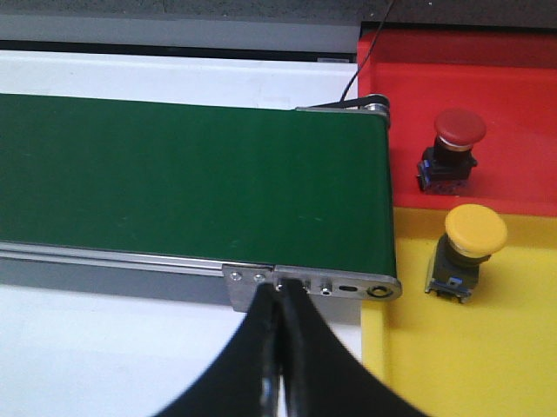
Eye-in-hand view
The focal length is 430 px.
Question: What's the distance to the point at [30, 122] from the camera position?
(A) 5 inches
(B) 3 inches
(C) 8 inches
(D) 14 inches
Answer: (D)

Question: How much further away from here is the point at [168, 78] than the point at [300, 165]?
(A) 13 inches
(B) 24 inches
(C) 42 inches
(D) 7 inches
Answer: (D)

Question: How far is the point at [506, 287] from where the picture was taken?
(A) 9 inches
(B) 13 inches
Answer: (B)

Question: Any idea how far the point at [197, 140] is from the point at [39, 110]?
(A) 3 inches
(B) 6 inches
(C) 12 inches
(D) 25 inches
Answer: (B)

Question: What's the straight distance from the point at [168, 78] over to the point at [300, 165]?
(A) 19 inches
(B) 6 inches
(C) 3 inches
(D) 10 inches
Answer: (D)

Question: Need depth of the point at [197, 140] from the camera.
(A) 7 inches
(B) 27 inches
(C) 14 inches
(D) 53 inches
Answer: (C)

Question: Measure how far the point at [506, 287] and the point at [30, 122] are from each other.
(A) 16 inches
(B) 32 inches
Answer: (A)

